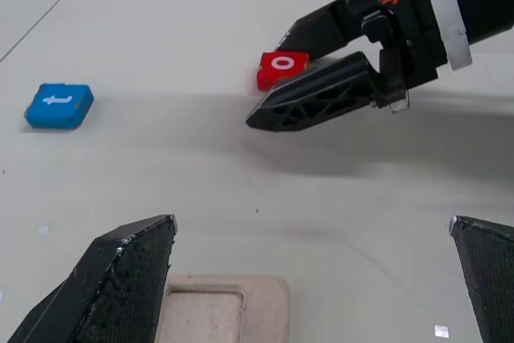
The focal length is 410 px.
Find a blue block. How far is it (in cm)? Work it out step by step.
Location: (60, 106)
Opposite edges: (30, 105), (89, 108)
Apparent size = √((89 − 30)² + (108 − 105)²) = 59 px
Real size ≈ 3.4 cm
Distance = focal length × real size ÷ apparent size = 410 × 3.4 ÷ 59 = 23.6 cm
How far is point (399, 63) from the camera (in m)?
0.188
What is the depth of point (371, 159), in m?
0.215
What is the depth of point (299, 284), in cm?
17.3
